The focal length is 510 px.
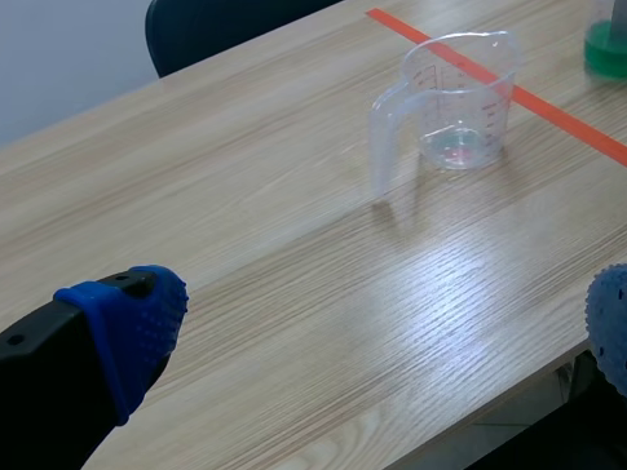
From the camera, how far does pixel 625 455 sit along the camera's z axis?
17.55 inches

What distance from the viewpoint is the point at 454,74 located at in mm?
444

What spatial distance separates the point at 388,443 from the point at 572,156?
289 mm

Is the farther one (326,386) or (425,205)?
(425,205)

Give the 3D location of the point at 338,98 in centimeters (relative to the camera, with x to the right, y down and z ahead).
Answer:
(2.7, -14.8, 56.4)

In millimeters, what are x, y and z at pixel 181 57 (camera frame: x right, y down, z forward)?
(-176, -239, 712)

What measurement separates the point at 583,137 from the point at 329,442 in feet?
1.105

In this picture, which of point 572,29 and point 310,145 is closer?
point 310,145

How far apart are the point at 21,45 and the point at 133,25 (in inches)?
9.54

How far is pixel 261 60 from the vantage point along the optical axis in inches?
26.29

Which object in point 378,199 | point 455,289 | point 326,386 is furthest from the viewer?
point 378,199

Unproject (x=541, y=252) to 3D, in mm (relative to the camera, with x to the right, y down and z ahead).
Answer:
(166, 13, 360)

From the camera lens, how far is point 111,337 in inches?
3.51

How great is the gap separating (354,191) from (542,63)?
0.838 feet

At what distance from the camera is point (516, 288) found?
0.343 meters

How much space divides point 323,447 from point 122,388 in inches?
9.22

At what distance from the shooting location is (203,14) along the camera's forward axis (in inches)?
28.34

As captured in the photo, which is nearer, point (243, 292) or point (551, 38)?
point (243, 292)

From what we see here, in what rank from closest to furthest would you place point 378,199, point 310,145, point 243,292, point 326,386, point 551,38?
point 326,386 < point 243,292 < point 378,199 < point 310,145 < point 551,38

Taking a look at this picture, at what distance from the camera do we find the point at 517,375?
300 millimetres

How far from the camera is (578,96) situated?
473mm

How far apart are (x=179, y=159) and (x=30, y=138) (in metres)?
0.239

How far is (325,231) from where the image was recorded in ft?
1.394
